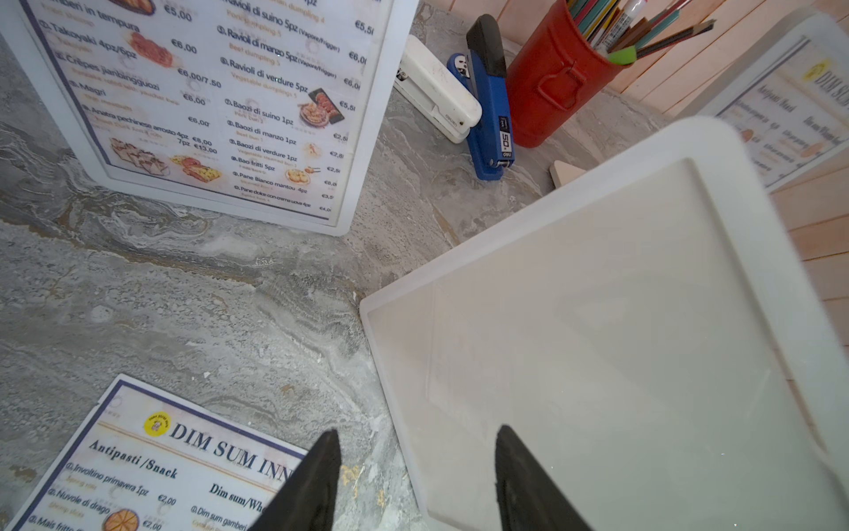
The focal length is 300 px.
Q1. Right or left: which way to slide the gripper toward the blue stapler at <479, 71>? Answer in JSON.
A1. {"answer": "right"}

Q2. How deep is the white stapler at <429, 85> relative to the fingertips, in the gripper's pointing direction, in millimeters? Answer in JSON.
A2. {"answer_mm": 274}

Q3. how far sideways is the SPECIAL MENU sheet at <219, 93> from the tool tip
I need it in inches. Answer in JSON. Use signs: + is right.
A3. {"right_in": -4}

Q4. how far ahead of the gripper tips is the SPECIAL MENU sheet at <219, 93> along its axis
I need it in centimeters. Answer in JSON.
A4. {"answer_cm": 11}

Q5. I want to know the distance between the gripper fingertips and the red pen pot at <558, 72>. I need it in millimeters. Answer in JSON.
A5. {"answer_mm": 322}

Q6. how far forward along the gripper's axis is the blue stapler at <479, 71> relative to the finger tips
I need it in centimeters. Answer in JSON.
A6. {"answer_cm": 30}

